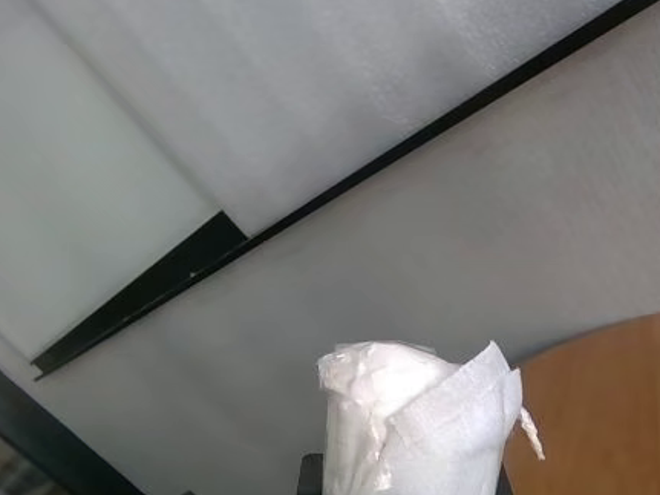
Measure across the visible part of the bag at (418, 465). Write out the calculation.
True span: about 4.1 cm
Edge pixels: (324, 469), (501, 462)
Span in pixels = sqrt((501 - 324)^2 + (469 - 462)^2) = 177 px
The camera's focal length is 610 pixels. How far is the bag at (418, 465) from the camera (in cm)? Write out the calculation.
Depth = focal length * true span / span in pixels = 610 * 4.1 / 177 = 14.1 cm
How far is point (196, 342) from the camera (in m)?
1.056
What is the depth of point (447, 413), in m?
0.130
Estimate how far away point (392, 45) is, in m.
0.450
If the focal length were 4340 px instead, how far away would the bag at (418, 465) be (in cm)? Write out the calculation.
Depth = focal length * true span / span in pixels = 4340 * 4.1 / 177 = 100.5 cm
